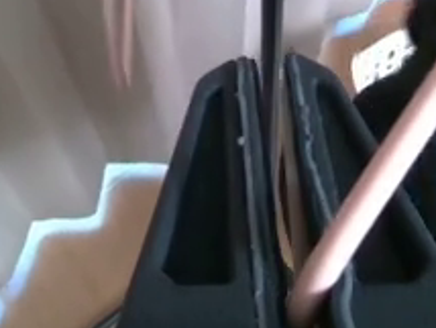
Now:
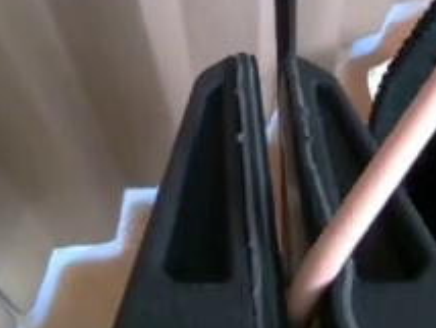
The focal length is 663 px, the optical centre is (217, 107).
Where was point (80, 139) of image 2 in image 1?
[59, 116]
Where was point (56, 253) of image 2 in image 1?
[34, 226]
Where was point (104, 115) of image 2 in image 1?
[85, 92]
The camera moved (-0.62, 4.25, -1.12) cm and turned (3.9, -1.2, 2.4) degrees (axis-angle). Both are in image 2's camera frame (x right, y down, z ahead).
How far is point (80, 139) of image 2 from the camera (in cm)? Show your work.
Same point in image 1: (59, 116)
Lens distortion: small
With the camera's turn undone = (59, 116) rotated by (-3.9, 1.2, -2.4) degrees = (75, 167)
Parallax in y = 167 - 139 = 28 px
Pixels from centre = 167 - 107 = 60 px
Depth = (focal length * move down - pixels from centre * move ahead) / parallax = (663 * 4.25 - 60 * (-1.12)) / 28 = (2817.75 - (-67.2)) / 28 = 2884.95 / 28 = 103.0 cm
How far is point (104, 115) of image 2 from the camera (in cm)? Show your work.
Same point in image 1: (85, 92)
Lens distortion: small
With the camera's turn undone = (85, 92) rotated by (-3.9, 1.2, -2.4) degrees = (100, 142)
Parallax in y = 142 - 115 = 27 px
Pixels from centre = 142 - 107 = 35 px
Depth = (focal length * move down - pixels from centre * move ahead) / parallax = (663 * 4.25 - 35 * (-1.12)) / 27 = (2817.75 - (-39.2)) / 27 = 2856.95 / 27 = 105.8 cm
